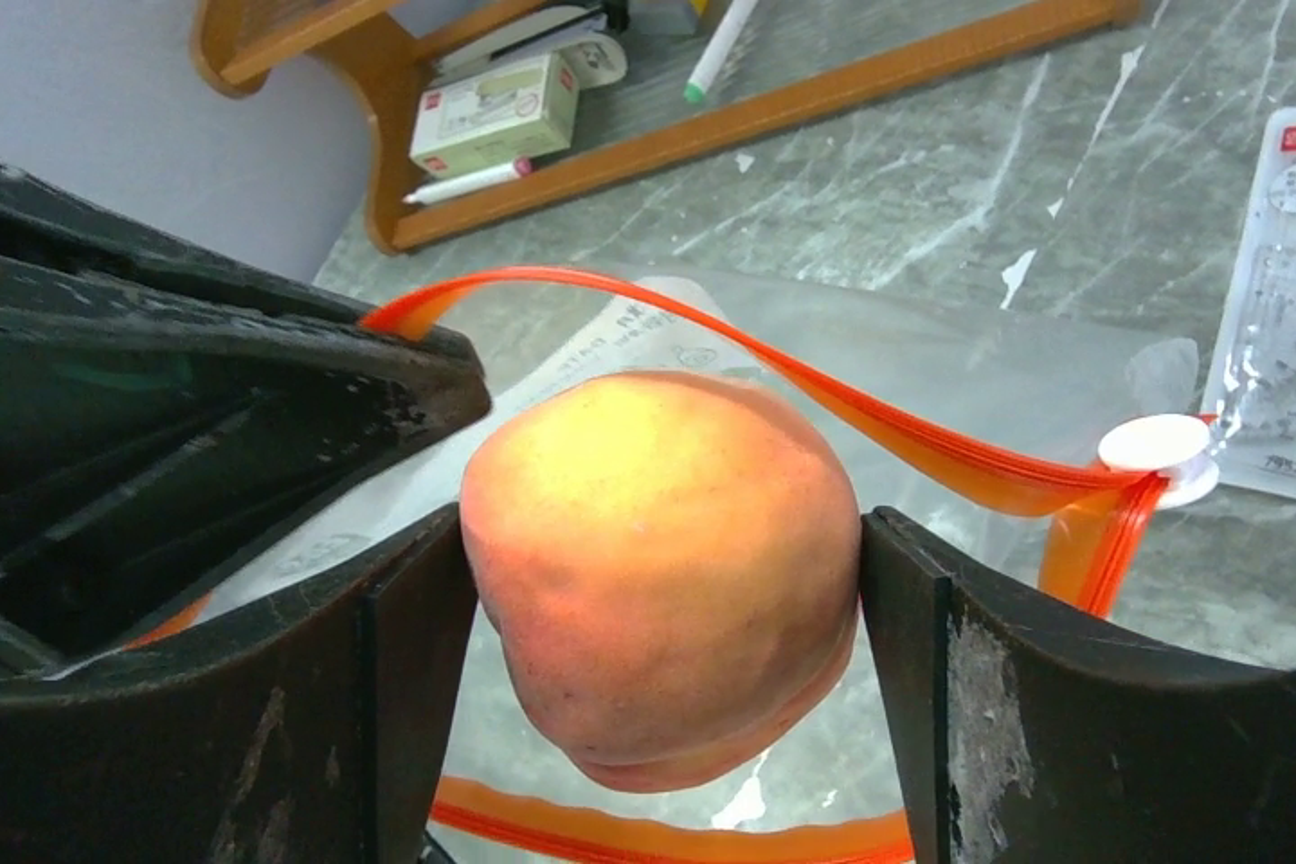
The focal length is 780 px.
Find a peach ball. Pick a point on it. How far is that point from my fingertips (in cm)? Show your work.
Where the fingertips would meet: at (667, 526), depth ≈ 14.9 cm
Peach ball: at (659, 495), depth ≈ 11.6 cm
Forward = object depth - fingertip depth = 11.6 - 14.9 = -3.3 cm
Right of the fingertips ≈ 0.0 cm
Down from the fingertips ≈ -0.9 cm
Distance = √(forward² + right² + down²) = √((-3.3)² + 0.0² + (-0.9)²) = 3.4 cm
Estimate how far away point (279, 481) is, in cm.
13.7
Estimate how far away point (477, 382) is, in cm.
14.6
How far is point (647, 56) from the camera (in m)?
0.517
